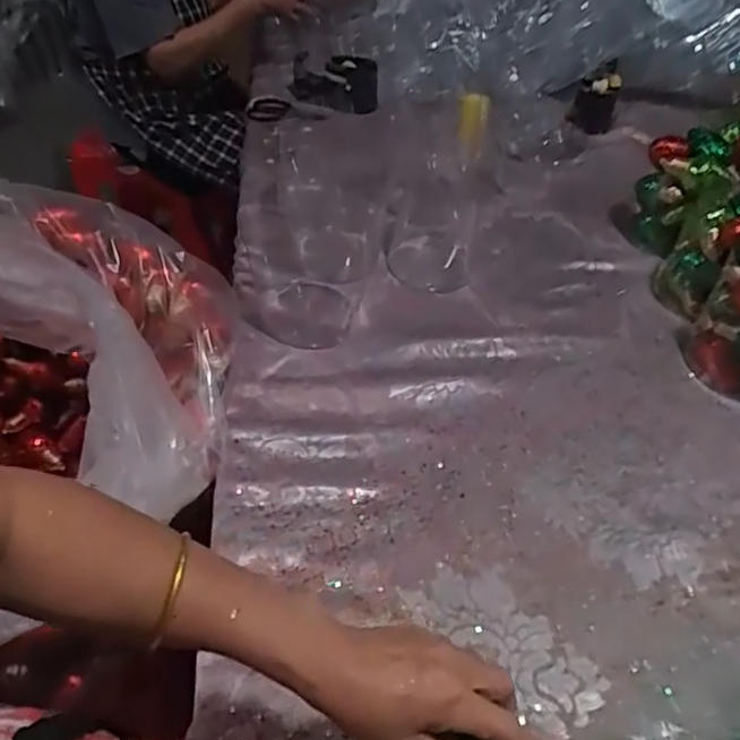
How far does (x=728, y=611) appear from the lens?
602 millimetres

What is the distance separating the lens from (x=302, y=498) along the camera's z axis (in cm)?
64.4

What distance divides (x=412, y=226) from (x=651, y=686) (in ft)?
2.057

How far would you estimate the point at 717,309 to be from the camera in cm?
75.1

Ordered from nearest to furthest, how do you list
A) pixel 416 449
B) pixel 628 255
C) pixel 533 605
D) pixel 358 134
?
pixel 533 605 < pixel 416 449 < pixel 628 255 < pixel 358 134

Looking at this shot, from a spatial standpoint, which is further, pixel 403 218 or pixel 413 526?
pixel 403 218

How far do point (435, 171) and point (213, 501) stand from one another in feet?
2.059

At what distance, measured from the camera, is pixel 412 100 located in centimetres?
115.5

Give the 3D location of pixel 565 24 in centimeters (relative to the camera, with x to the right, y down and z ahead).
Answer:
(35.9, -63.5, 112.4)

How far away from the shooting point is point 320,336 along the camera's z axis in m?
0.801

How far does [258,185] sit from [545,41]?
60.8cm

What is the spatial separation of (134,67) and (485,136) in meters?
0.752

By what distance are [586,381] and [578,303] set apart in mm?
147

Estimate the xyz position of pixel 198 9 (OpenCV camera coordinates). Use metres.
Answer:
(-0.371, -0.780, 1.287)

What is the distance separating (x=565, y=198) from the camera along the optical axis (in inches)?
39.54

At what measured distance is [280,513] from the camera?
24.92 inches

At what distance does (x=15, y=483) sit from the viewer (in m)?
0.336

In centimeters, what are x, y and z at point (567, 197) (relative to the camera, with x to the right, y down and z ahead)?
(31.7, -27.8, 100.5)

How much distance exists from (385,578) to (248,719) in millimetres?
163

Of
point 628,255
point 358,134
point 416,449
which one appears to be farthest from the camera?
point 358,134

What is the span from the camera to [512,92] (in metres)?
1.159

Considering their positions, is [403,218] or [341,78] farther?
[341,78]

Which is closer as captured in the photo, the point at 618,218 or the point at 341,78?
the point at 618,218
